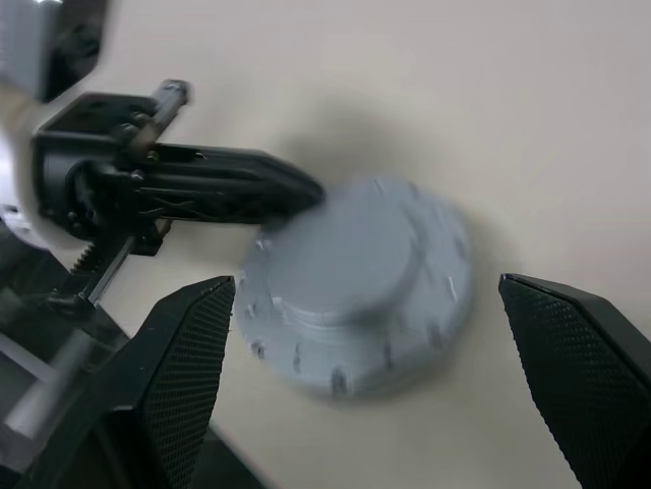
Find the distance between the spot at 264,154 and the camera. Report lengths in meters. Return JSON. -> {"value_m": 0.164}
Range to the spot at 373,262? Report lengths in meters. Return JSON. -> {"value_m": 0.147}
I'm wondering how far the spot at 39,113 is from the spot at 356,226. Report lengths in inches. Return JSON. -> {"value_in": 4.8}
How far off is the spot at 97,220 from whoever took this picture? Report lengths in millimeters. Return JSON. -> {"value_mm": 156}
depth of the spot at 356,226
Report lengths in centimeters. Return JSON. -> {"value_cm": 16.0}
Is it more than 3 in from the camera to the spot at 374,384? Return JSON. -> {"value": true}
